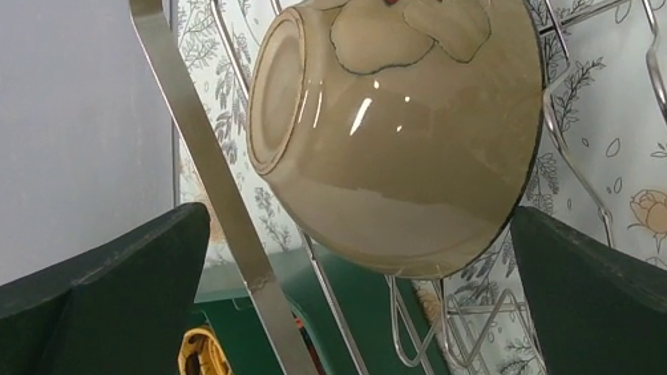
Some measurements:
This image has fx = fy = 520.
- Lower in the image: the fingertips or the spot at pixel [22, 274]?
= The spot at pixel [22, 274]
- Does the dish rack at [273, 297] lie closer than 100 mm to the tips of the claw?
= Yes
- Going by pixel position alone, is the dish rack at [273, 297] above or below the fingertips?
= Below
